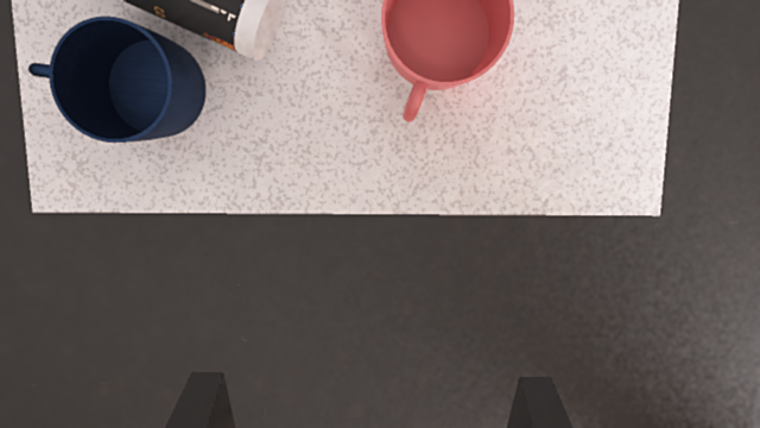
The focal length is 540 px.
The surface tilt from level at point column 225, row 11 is 13 deg.
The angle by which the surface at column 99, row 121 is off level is 89 deg.
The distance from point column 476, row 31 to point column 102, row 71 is 30.6 centimetres.
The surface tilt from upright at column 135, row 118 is 90 deg.
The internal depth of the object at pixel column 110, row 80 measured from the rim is 7.4 centimetres.
